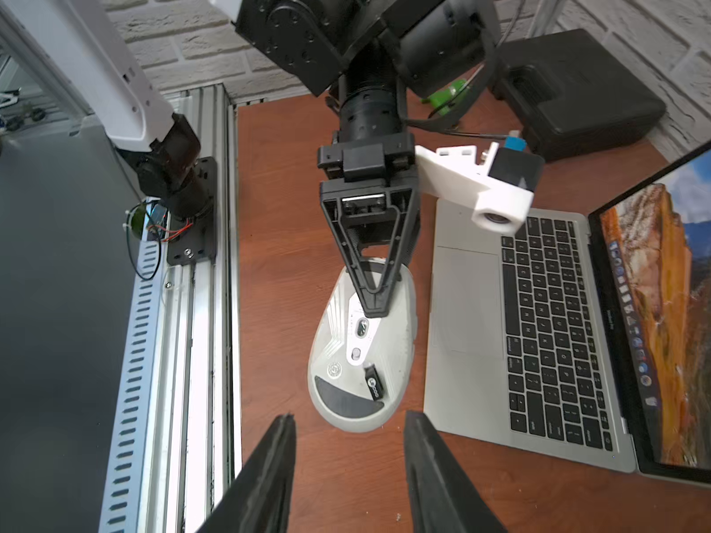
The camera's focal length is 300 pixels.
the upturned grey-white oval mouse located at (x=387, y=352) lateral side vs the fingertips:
Right.
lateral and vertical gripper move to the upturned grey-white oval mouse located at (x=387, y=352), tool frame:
2.0 centimeters to the right and 4.1 centimeters down.
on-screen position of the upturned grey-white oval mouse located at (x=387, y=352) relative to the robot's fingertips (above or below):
Above.
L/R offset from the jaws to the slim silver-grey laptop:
24.6 centimeters to the right.
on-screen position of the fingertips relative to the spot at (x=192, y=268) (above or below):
Below.
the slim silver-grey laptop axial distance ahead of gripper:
23.7 centimeters.
